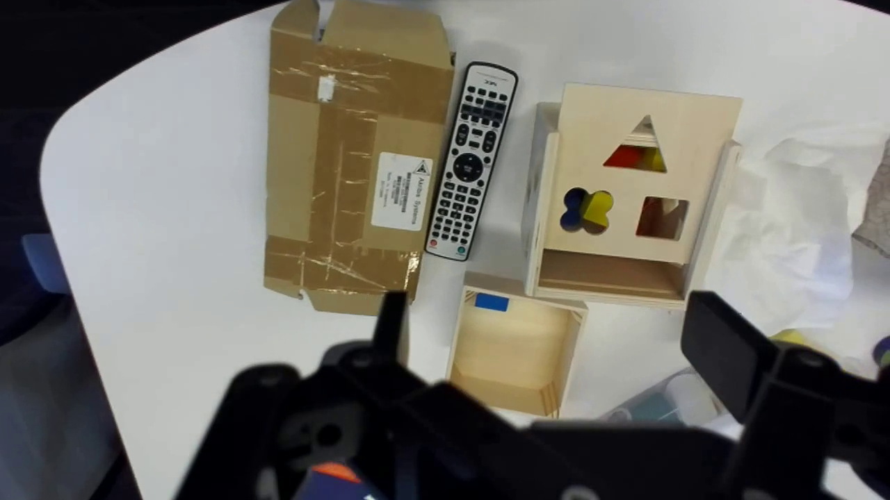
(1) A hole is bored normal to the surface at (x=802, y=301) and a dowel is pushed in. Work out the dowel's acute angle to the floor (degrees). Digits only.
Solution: 79
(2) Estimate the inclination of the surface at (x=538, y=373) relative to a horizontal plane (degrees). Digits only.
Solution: 1
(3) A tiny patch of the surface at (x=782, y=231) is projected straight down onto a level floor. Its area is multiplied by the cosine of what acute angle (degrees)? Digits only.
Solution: 30
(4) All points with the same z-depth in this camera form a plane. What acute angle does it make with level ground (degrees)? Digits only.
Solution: 25
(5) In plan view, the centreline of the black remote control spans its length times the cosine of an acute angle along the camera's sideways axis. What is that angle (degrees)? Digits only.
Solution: 77
